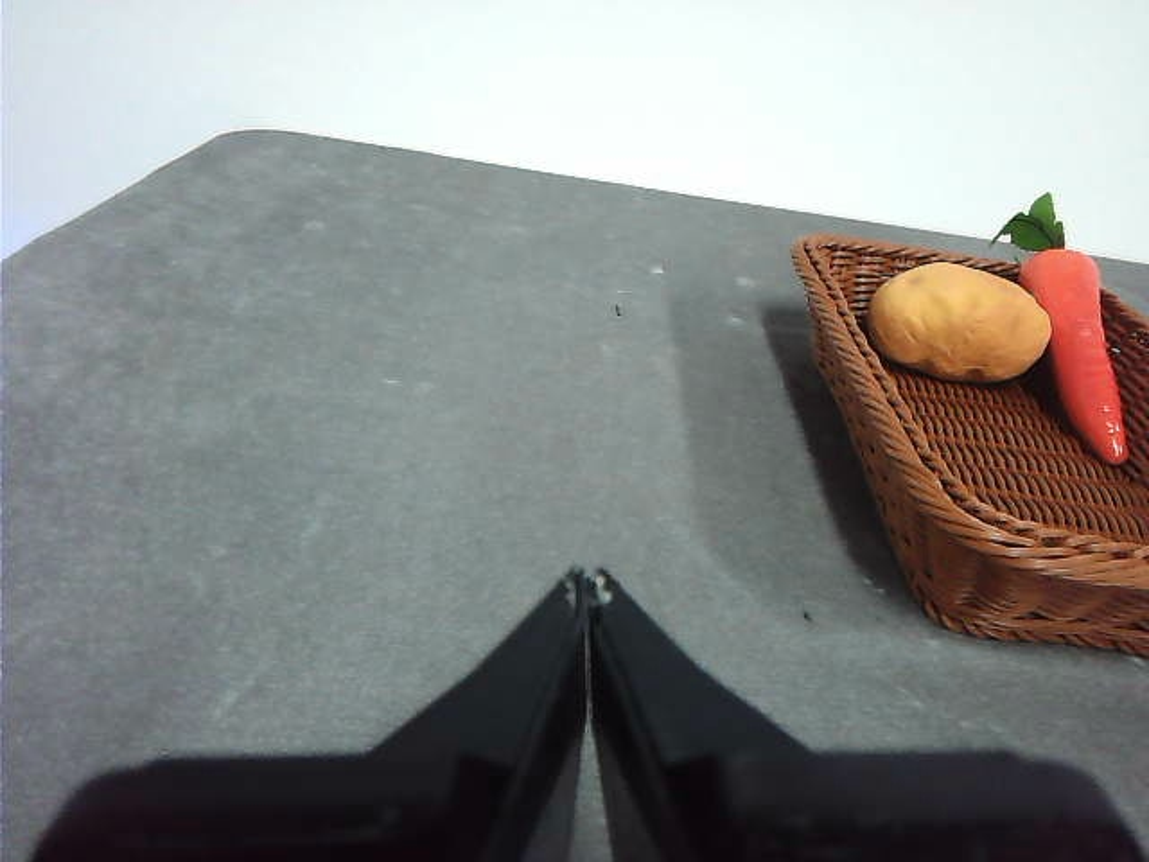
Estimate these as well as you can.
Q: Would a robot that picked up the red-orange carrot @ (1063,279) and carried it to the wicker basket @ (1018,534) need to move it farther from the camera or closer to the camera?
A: closer
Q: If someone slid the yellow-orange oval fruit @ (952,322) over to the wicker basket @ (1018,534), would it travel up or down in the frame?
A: down
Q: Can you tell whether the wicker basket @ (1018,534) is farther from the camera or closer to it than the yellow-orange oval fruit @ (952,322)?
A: closer
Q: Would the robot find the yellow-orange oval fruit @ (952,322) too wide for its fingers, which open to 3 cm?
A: yes
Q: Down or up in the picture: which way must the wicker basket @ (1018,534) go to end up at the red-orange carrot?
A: up
